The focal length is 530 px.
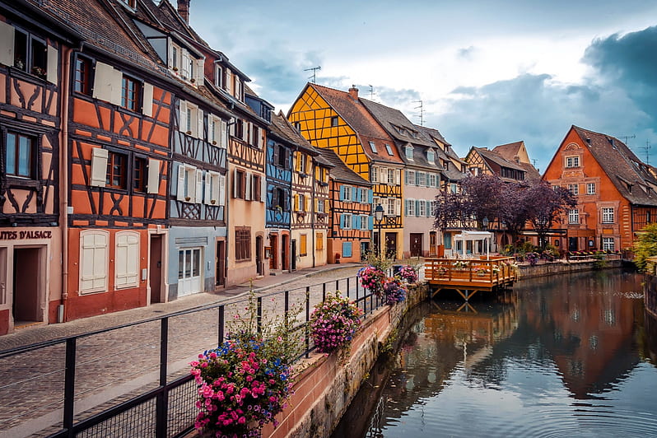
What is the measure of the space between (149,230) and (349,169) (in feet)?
90.4

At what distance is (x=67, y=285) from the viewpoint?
43.0 feet

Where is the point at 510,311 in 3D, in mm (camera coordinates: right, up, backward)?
(8397, -4284, -24528)

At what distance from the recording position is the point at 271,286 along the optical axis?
21.7 m

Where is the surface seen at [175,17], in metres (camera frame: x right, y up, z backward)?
(-6.67, 8.79, -23.16)

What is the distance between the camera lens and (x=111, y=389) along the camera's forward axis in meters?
5.19

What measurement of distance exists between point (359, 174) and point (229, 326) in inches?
1437

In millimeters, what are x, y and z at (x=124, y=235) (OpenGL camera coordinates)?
(-5836, -459, -15187)

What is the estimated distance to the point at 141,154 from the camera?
15.9m

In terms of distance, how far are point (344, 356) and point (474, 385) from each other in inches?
182

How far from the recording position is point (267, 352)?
5.79 metres

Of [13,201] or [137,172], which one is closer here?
[13,201]

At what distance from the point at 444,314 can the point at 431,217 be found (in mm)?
25284

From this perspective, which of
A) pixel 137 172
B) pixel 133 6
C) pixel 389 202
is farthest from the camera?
pixel 389 202

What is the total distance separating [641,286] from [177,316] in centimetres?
3563

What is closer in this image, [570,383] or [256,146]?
[570,383]

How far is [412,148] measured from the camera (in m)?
47.0

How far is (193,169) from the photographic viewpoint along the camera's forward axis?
1859cm

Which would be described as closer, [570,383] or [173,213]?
[570,383]

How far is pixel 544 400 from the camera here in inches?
465

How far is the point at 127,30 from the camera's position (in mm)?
17458

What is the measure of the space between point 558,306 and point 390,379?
15671 mm

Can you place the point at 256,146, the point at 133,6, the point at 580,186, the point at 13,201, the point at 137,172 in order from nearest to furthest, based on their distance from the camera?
1. the point at 13,201
2. the point at 137,172
3. the point at 133,6
4. the point at 256,146
5. the point at 580,186
